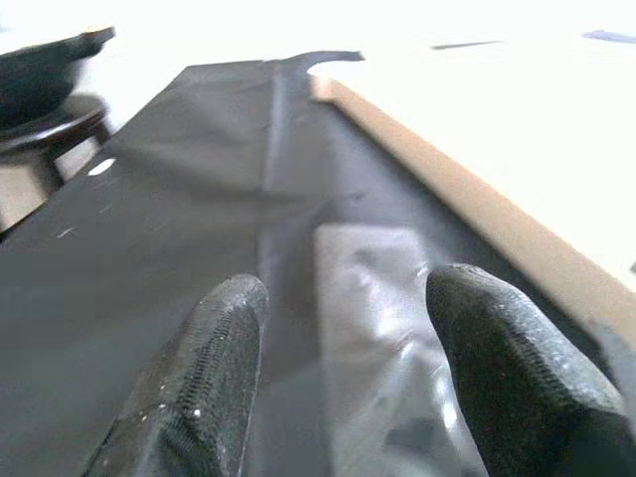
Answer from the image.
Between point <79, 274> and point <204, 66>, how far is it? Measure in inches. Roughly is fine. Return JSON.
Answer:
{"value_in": 28}
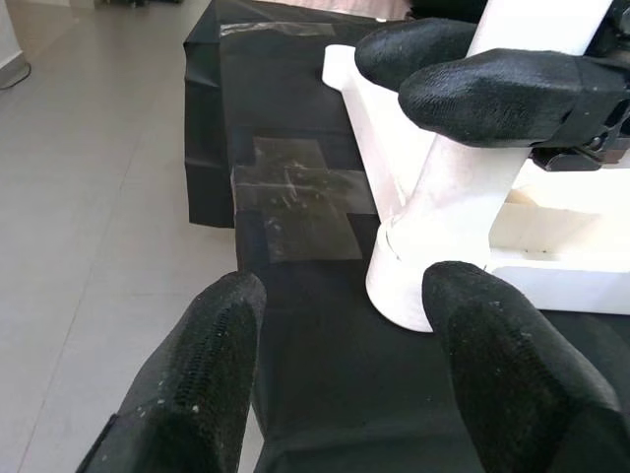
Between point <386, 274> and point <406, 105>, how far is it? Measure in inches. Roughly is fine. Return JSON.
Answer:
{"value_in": 4}
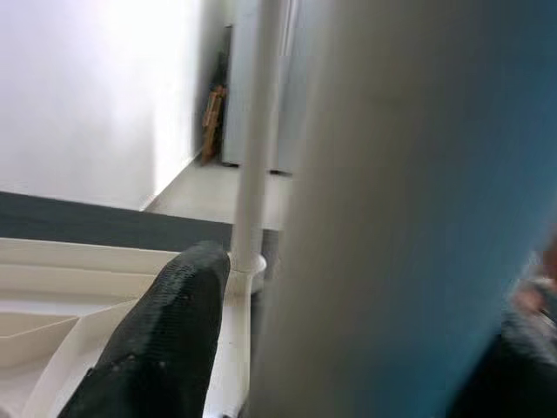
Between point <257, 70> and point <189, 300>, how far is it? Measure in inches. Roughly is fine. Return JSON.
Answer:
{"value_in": 13}
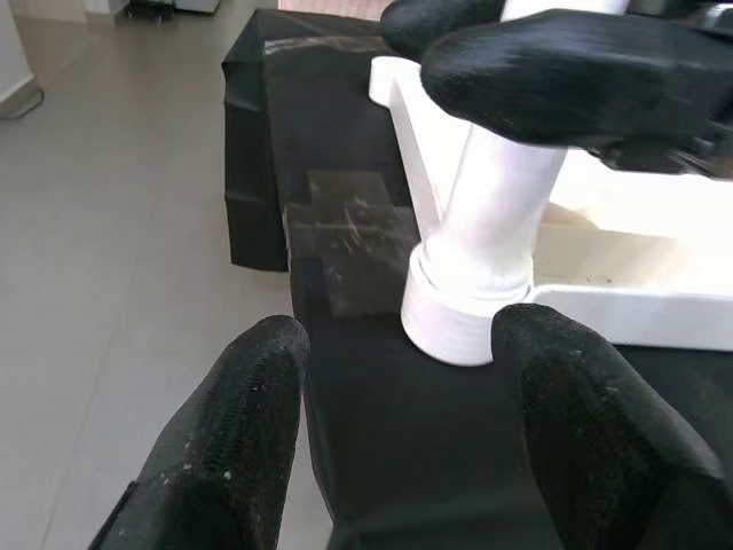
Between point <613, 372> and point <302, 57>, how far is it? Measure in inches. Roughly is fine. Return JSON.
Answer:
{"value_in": 23}
